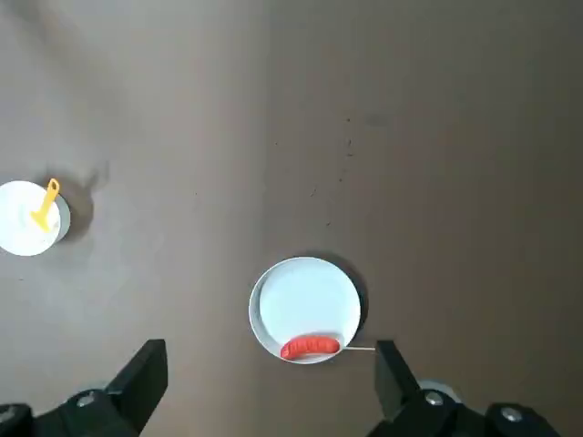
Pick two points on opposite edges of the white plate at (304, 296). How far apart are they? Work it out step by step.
Actual size ≈ 18.4 cm
Edge pixels: (249, 314), (358, 297)
Size in the image = √((358 - 249)² + (314 - 297)²) = 110 px
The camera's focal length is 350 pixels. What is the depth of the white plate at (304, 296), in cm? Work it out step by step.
Distance = focal length · actual size / size in the image = 350 · 18.4 / 110 = 58.5 cm
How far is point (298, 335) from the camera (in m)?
0.600
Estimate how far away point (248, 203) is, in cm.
58.4
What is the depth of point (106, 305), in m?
0.609
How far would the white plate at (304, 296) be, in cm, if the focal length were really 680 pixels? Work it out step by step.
Distance = focal length · actual size / size in the image = 680 · 18.4 / 110 = 113.7 cm
